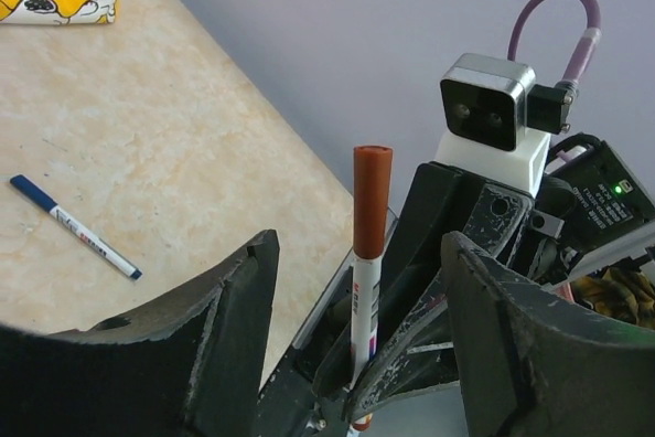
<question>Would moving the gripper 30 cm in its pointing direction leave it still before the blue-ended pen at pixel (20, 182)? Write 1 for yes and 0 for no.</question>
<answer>0</answer>
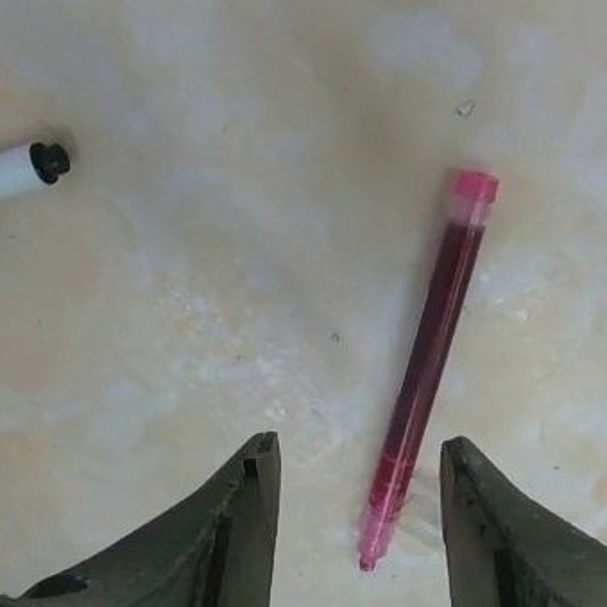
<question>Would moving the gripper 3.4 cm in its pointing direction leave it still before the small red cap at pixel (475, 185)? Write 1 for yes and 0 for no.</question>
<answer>1</answer>
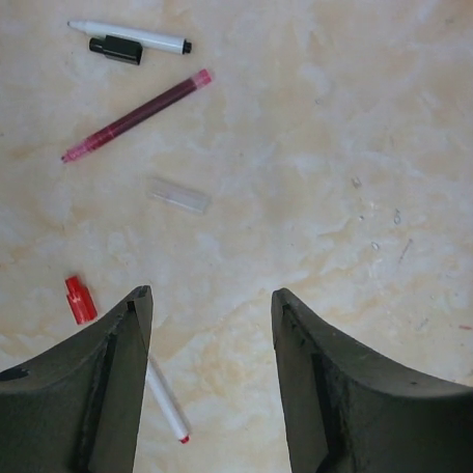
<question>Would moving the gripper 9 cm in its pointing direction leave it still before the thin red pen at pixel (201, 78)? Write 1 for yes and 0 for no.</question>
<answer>1</answer>
